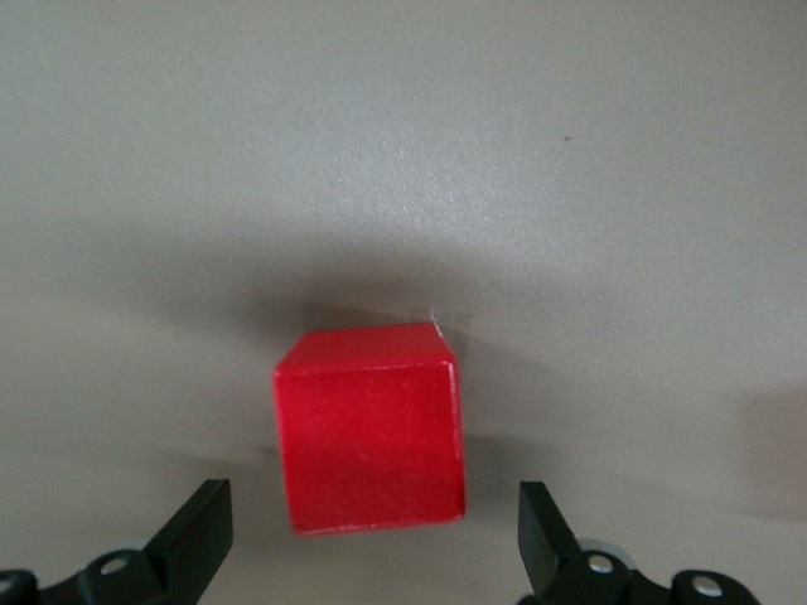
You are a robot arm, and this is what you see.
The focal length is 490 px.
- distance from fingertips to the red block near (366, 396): 5 centimetres.
